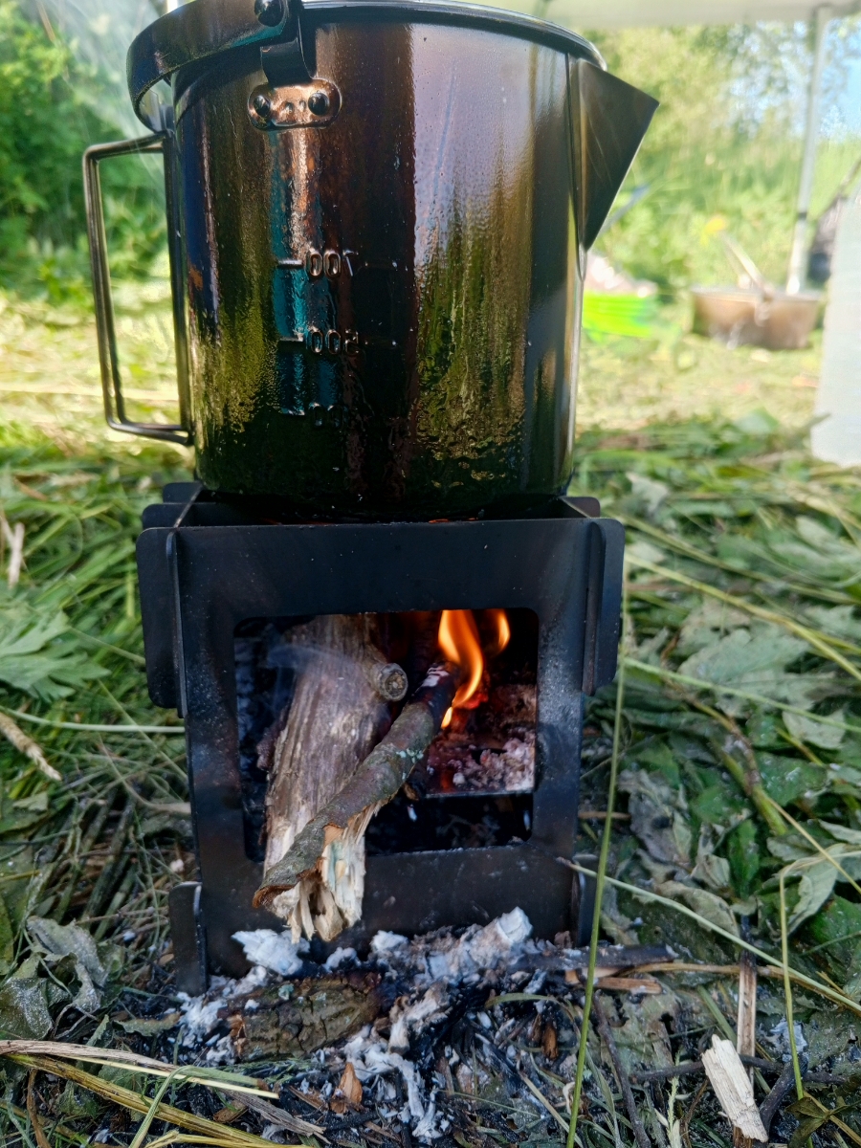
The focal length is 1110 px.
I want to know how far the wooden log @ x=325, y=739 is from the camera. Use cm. Roughly 35.9cm
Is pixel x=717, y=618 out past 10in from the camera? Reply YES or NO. YES
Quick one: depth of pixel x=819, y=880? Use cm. Roughly 38.0cm
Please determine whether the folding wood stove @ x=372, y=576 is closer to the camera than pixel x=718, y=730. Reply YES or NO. YES
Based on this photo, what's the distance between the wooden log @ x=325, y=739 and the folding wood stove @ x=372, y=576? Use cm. Roughly 6.3cm
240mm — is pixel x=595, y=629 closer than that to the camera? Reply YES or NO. NO
